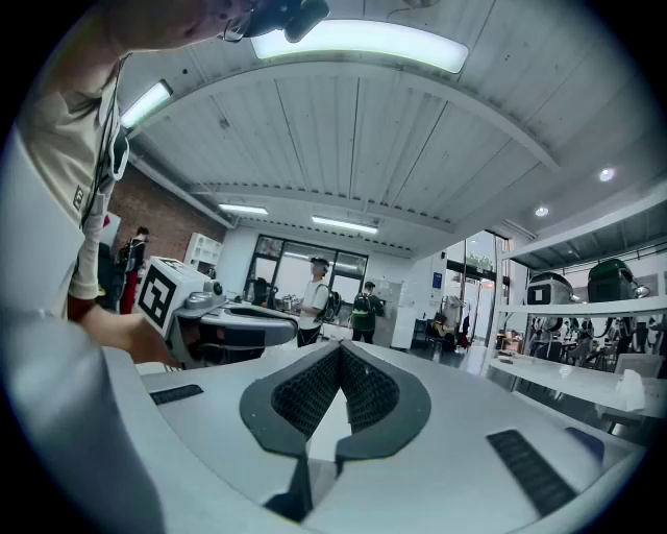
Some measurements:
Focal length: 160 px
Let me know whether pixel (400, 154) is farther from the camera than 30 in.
Yep.

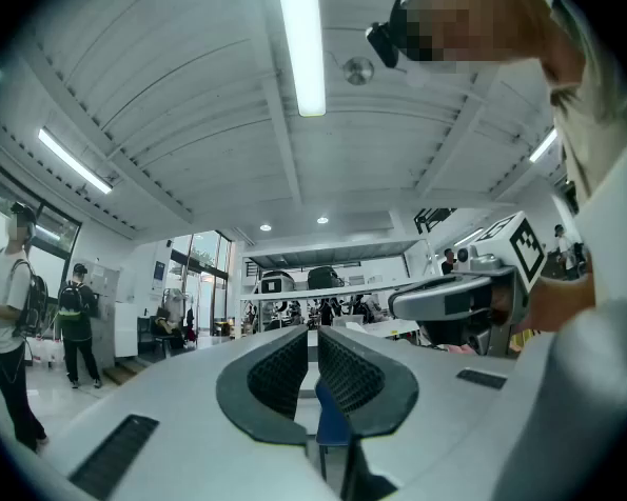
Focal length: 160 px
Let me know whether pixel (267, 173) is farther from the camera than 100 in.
Nope.

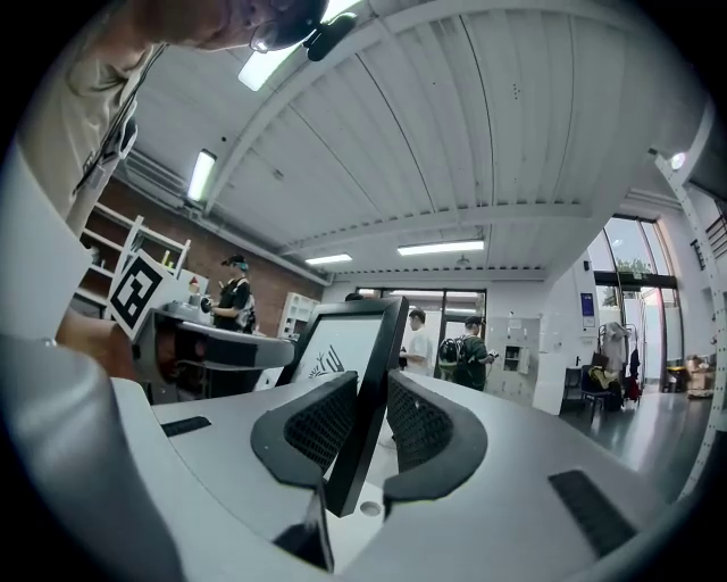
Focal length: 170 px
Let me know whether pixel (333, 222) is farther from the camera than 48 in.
Yep.

